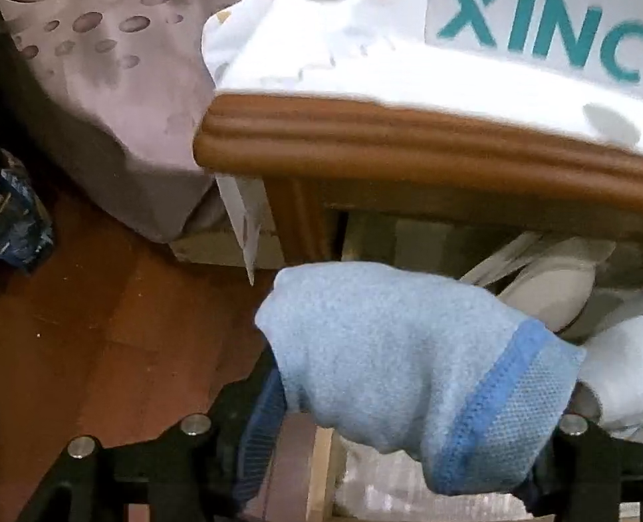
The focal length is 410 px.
true distance point x=508, y=337 to point x=551, y=117 = 120 mm
point x=352, y=2 distance from lens = 219 mm
measured depth of point x=586, y=65 = 157 mm
point x=508, y=337 depth (from camera) = 78 mm
direct distance point x=195, y=85–point x=642, y=334 = 558 mm
